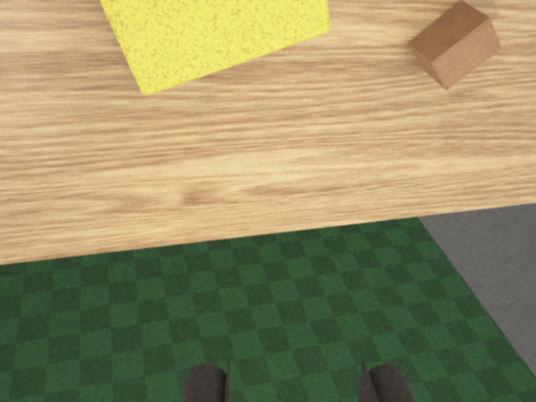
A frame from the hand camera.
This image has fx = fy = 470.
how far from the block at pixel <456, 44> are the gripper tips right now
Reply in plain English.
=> The separation between the fingertips and the block at pixel <456, 44> measures 24.5 centimeters.
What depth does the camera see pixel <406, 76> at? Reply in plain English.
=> Pixel <406, 76> has a depth from the camera of 31.8 centimeters.
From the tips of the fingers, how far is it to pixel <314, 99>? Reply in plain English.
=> The gap between the jaw tips and pixel <314, 99> is about 24.1 centimeters.
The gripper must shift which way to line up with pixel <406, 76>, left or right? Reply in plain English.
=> To line up with pixel <406, 76>, the gripper must shift right.
